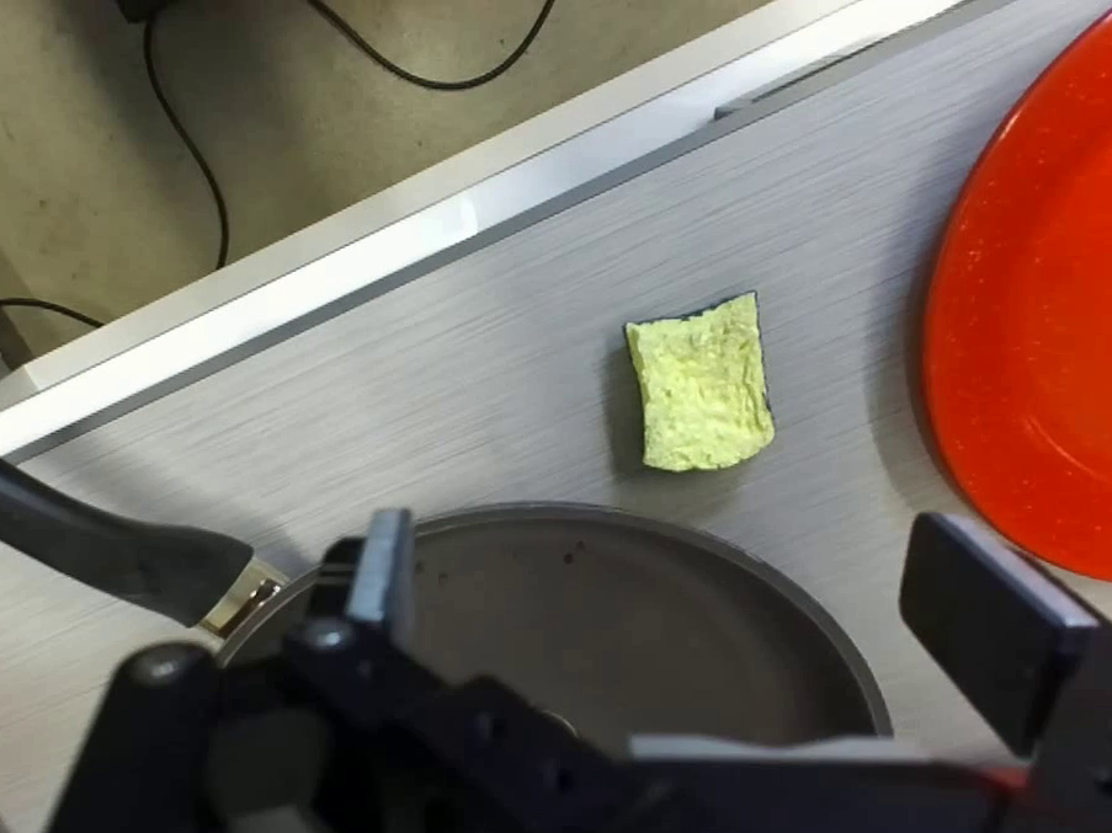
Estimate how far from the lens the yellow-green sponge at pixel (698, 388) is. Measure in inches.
about 14.3 in

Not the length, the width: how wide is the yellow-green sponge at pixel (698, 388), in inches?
about 2.0 in

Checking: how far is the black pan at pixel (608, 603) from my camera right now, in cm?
about 41.2 cm

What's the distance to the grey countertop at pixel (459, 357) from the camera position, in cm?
about 37.1 cm

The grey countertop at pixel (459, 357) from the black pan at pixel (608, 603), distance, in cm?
about 13.4 cm

